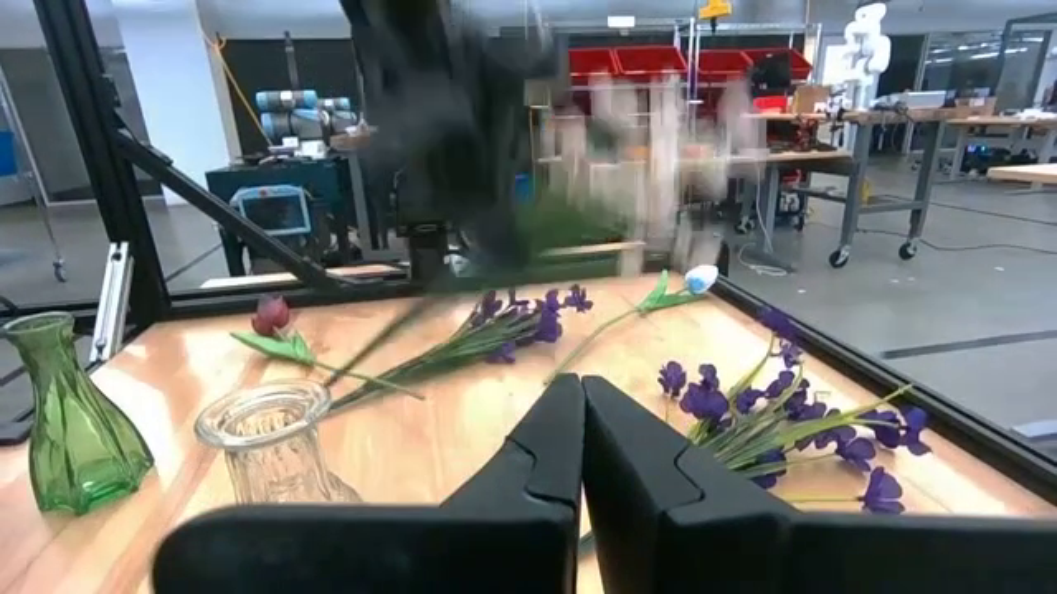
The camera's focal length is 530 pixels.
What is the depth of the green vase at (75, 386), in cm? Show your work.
Actual size: about 13.3 cm
Opposite edges: (61, 311), (99, 506)
Size in the image = sqrt((99 - 61)^2 + (506 - 311)^2) = 199 px
Depth = focal length * actual size / size in the image = 530 * 13.3 / 199 = 35.4 cm
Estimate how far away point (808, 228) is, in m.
4.207
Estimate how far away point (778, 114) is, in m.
3.745
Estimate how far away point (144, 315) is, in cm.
66.0
